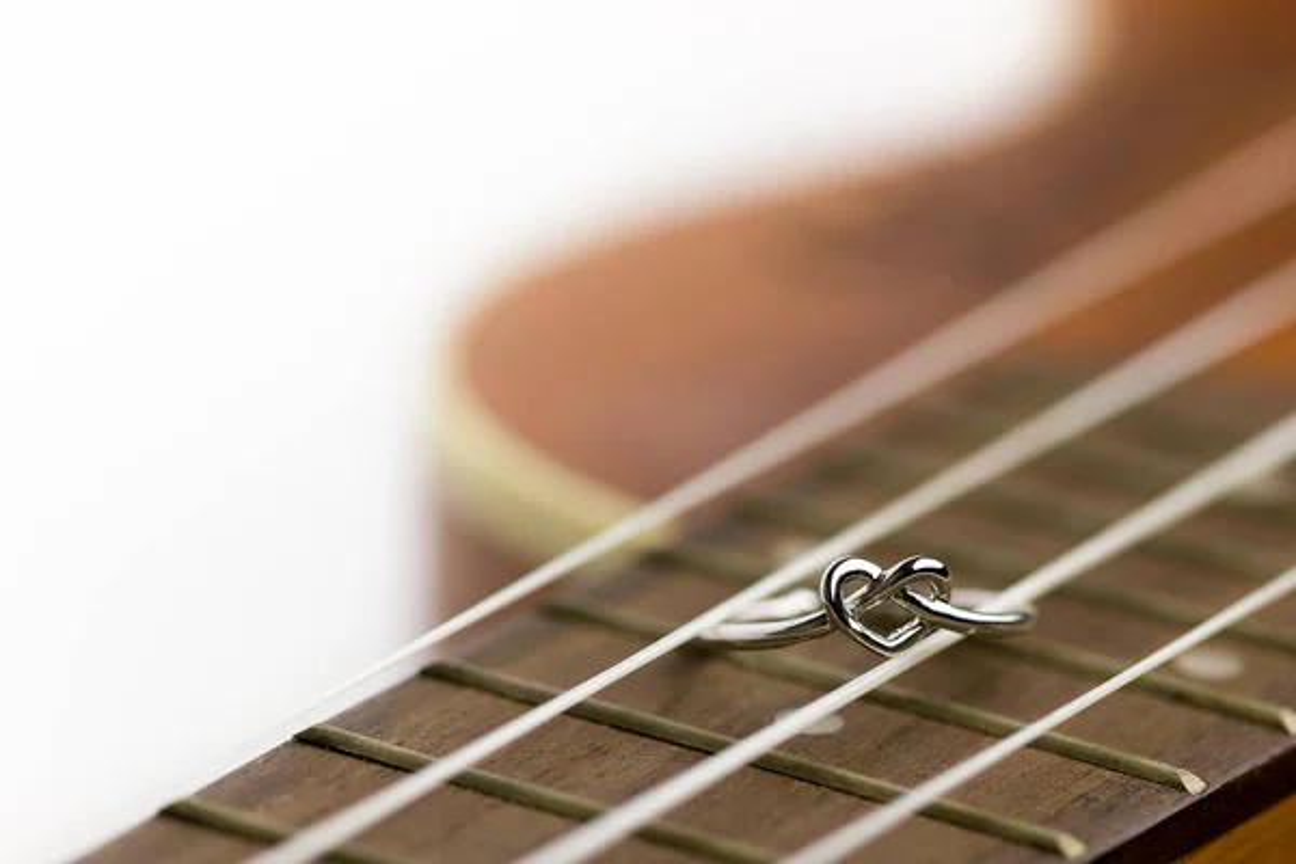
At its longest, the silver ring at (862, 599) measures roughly 2 centimetres.
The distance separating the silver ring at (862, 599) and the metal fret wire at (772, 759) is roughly 1 centimetre.
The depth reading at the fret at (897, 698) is 21 centimetres.
